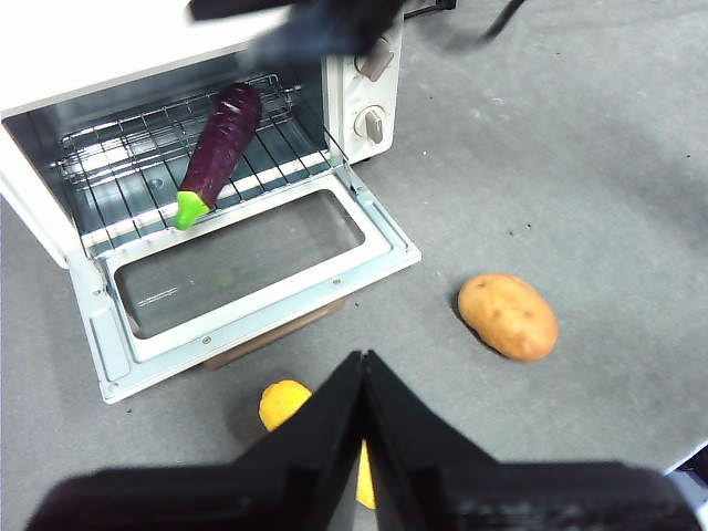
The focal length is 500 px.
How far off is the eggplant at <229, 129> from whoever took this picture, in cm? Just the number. 47.8
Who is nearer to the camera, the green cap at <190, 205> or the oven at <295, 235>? green cap
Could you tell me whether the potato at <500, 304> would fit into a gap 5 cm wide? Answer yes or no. no
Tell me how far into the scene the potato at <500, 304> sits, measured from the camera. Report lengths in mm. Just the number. 433
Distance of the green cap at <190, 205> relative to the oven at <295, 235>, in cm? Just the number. 13.8
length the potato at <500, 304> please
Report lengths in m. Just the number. 0.090
